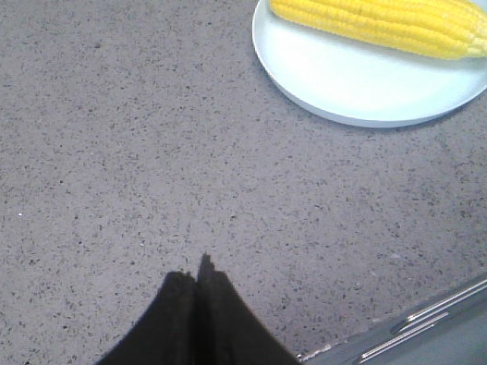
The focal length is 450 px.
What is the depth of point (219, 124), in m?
0.336
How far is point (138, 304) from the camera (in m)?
0.278
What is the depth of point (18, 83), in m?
0.379
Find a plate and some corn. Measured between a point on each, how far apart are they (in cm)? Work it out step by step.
Plate: pixel (350, 82), depth ~ 33.7 cm
Corn: pixel (453, 30), depth ~ 30.3 cm
Gap across the image ~ 6.2 cm
Depth gap = 33.7 - 30.3 = 3.4 cm
Straight-line distance = sqrt(gap across the image**2 + depth gap**2) = sqrt(6.2**2 + 3.4**2) = 7.1 cm
